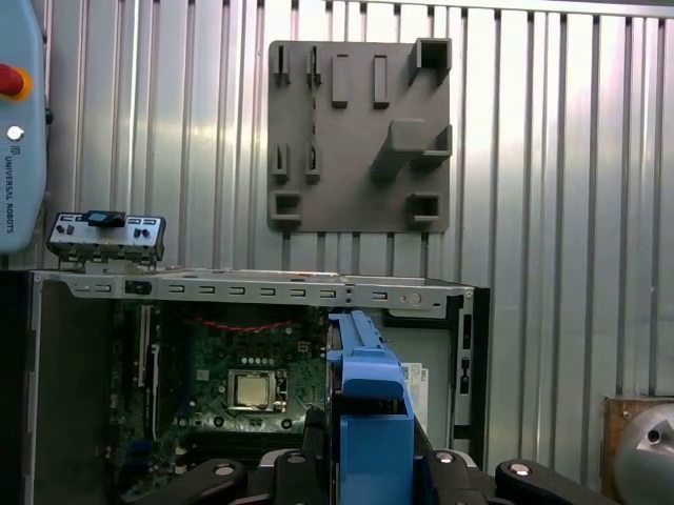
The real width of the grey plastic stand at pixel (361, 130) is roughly 20.0 centimeters.
